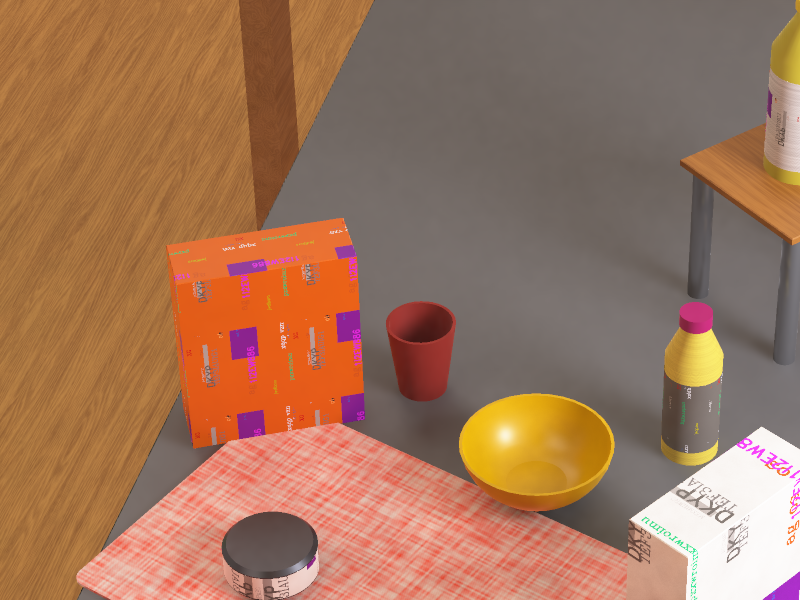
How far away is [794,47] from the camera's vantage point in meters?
2.32

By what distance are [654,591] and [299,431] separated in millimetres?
503

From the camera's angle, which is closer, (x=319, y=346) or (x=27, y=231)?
(x=319, y=346)

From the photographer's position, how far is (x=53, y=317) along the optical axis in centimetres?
364.6

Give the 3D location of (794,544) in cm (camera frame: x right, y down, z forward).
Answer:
(32.1, 19.9, 204.2)

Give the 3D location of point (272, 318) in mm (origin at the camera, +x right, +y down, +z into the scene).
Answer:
(-116, 17, 2291)

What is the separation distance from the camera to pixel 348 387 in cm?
236.0

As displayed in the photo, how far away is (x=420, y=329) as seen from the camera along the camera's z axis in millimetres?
2417

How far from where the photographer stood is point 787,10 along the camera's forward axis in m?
2.95

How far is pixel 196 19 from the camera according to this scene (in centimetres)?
429.1

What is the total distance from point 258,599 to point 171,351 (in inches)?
55.55

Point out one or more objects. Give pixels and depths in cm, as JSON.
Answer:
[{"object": "cup", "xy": [421, 348], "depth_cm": 235.6}, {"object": "bowl", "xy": [536, 450], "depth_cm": 233.2}]

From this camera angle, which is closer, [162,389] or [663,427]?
[663,427]

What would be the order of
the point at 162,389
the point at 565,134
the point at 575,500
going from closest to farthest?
the point at 575,500 < the point at 565,134 < the point at 162,389

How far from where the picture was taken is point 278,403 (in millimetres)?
2353

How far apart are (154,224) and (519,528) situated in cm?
166.5

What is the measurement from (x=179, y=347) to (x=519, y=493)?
351 mm

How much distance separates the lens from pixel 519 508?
2250 mm
